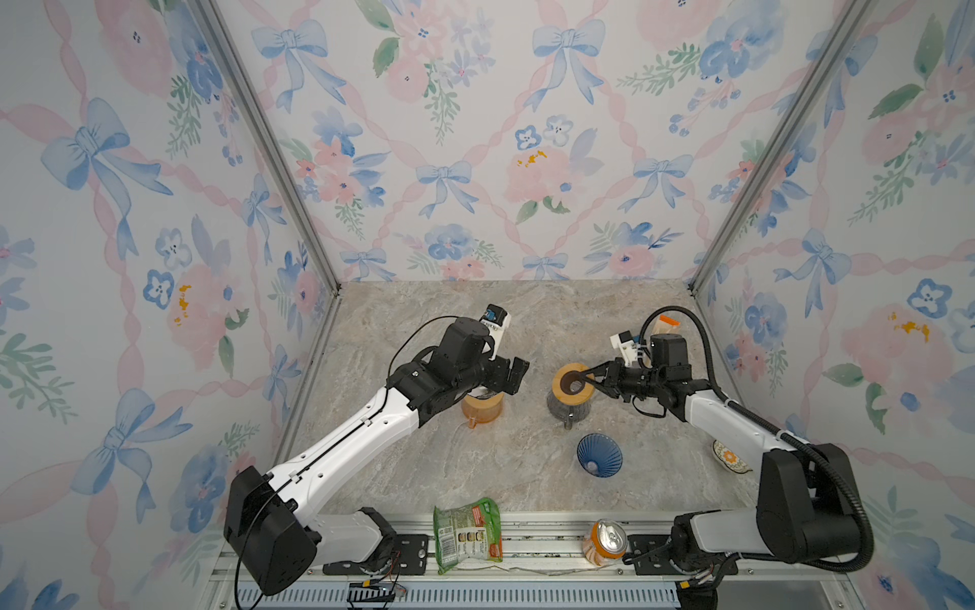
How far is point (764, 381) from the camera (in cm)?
96.3
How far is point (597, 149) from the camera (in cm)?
93.4
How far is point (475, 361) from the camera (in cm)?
58.5
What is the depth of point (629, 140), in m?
0.92
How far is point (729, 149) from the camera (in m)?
0.93
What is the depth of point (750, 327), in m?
1.02
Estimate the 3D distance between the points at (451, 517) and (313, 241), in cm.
83.1
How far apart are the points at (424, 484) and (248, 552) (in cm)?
45.1
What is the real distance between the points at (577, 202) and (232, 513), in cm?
97.9
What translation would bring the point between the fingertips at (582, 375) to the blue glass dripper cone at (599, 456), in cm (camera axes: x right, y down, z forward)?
3.6, 17.8, -1.6
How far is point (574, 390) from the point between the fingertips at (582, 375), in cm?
3.9
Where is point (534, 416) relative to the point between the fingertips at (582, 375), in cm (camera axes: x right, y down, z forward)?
-9.8, 11.3, 8.5
